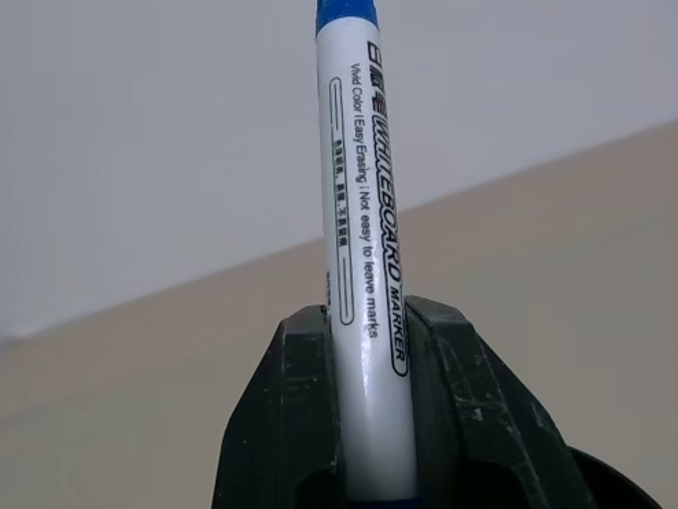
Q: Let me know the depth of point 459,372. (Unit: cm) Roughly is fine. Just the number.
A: 7
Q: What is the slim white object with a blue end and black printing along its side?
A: A whiteboard marker
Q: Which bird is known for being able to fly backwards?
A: The hummingbird
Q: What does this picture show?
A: A dark gripper is holding a white whiteboard marker with a blue end between its two jaws.
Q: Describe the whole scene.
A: Two dark, scuffed gripper jaws rise from the bottom of the view and clamp a white whiteboard marker upright. The marker has a blue end and black printing in English and Chinese. Behind it is a plain background, pale grey above and beige below, divided by a slanting edge.
